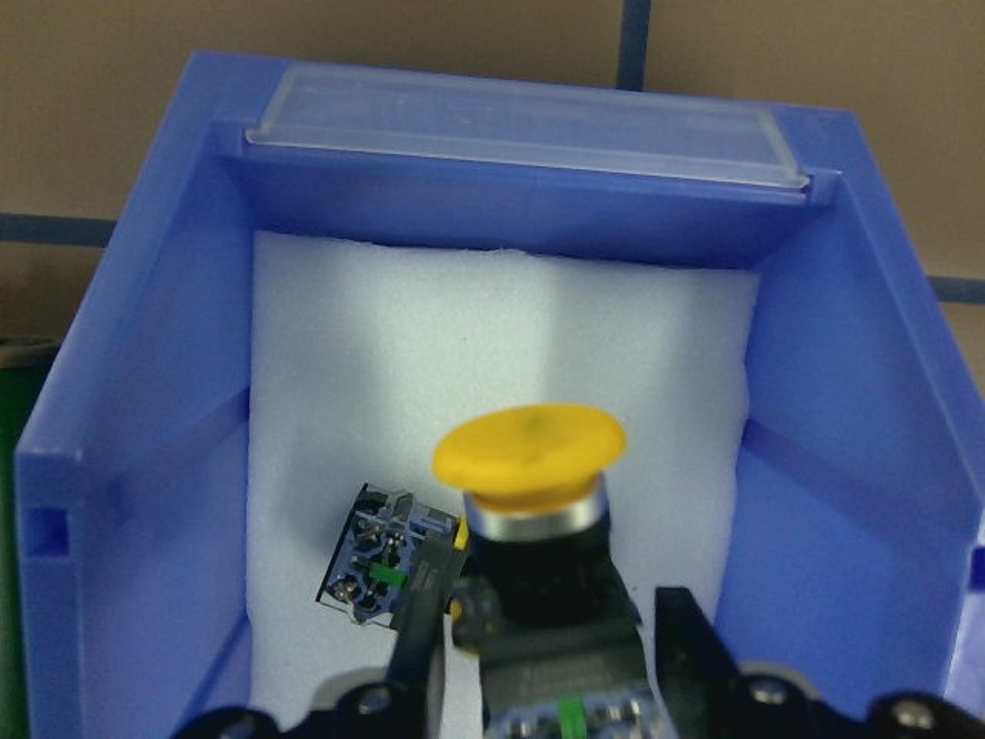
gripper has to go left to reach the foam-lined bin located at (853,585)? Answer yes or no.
No
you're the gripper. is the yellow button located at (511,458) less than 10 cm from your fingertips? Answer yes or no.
Yes
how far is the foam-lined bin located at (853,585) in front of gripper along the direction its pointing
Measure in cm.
2.9 cm
